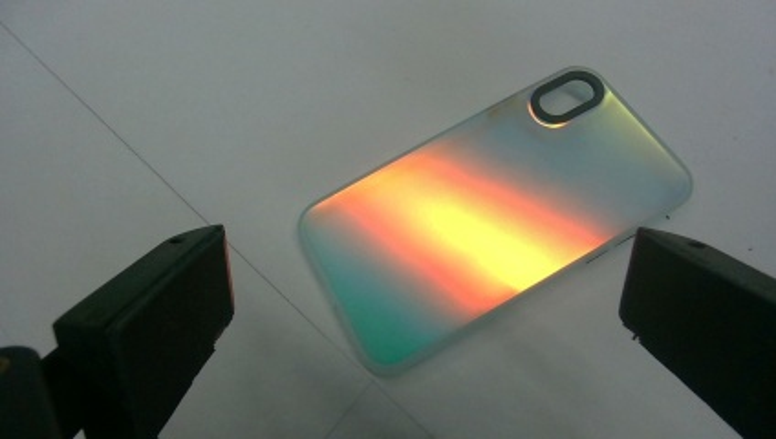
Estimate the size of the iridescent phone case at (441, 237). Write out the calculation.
Physical size ≈ 15.5 cm
Opposite edges: (331, 301), (642, 122)
Size in the image = √((642 - 331)² + (301 - 122)²) = 359 px
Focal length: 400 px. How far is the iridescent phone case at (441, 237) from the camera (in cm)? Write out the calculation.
Depth = focal length × physical size / size in the image = 400 × 15.5 / 359 = 17.3 cm
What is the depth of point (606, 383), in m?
0.14
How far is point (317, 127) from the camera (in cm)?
18.7
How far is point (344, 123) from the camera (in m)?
0.19
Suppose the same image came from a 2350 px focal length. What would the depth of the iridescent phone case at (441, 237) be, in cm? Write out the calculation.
Depth = focal length × physical size / size in the image = 2350 × 15.5 / 359 = 101.5 cm
